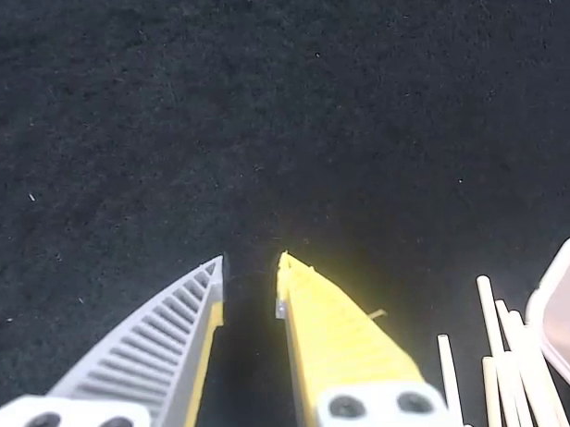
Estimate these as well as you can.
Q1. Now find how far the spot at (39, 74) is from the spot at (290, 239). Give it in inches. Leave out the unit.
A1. 4.6

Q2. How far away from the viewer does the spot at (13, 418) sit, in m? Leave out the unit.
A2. 0.065

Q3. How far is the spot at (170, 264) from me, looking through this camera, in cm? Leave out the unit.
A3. 16.2

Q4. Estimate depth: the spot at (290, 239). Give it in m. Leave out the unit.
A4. 0.180

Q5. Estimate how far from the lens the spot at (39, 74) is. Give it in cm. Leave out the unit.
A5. 15.5

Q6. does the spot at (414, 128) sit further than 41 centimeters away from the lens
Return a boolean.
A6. False

